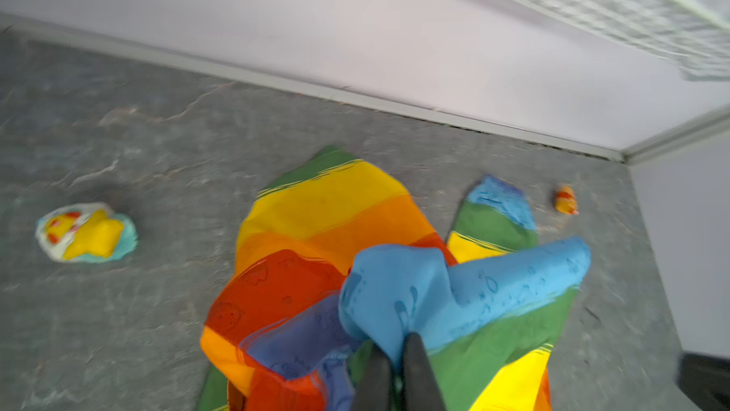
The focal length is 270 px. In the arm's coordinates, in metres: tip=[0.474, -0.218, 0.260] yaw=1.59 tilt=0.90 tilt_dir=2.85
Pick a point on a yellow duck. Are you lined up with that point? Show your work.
Yellow duck: pixel (84, 233)
Going straight down, the gripper lands at: (388, 353)
Offset right in the picture ~ -0.193 m
Offset up in the picture ~ 0.070 m
Picture right, in the arm's axes = (cos(yaw), sin(yaw)) = (cos(1.59), sin(1.59)) = (-0.019, 1.000)
Picture up, in the arm's axes = (-sin(yaw), cos(yaw)) = (-1.000, -0.019)
Move = offset right * picture right + offset up * picture up = -0.193 * (-0.019, 1.000) + 0.070 * (-1.000, -0.019) = (-0.066, -0.194) m
Goal = tip + move = (0.474, -0.218) + (-0.066, -0.194) = (0.408, -0.412) m
Distance to move = sqrt((-0.066)**2 + (-0.194)**2) = 0.205 m
Lined up (within 0.02 m)? 0.205 >= 0.02, so no
